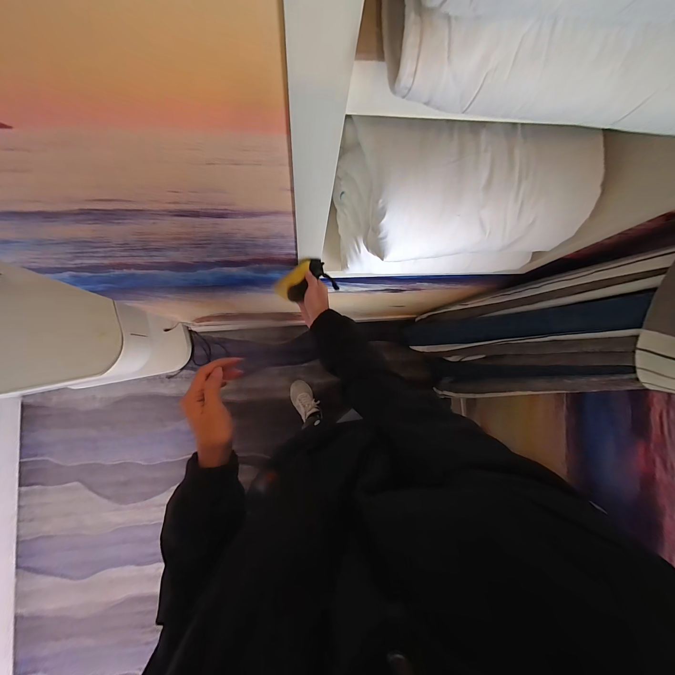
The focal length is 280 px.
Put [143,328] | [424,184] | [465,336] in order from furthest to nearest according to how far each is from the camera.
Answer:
[465,336], [143,328], [424,184]

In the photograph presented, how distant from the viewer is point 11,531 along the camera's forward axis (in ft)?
3.66

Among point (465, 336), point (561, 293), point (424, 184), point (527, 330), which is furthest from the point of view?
point (465, 336)

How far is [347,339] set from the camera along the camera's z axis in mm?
497

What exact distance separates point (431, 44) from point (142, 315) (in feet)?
3.50

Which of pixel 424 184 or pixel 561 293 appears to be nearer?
pixel 424 184

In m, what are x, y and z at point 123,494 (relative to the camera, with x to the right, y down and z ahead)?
(-0.954, 0.701, 1.263)

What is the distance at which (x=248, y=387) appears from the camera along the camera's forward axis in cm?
137.3

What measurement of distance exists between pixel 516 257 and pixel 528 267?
0.12 m

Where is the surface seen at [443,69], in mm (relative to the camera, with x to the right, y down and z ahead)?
(69, -175, 184)

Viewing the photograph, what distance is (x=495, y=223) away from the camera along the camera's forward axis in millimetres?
508

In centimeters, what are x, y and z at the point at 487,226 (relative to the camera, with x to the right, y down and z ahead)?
(26.9, -19.9, 50.6)

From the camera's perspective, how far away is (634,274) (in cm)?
56.6

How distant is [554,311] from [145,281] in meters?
1.02

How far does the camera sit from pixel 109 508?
1241mm

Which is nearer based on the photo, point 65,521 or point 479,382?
point 479,382

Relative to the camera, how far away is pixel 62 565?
118.3 cm

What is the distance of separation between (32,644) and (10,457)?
749mm

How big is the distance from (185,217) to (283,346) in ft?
3.56

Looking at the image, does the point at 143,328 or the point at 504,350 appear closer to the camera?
the point at 504,350

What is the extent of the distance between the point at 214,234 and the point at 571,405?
1.02m

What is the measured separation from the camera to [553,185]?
1.594 feet

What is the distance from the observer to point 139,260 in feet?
1.77
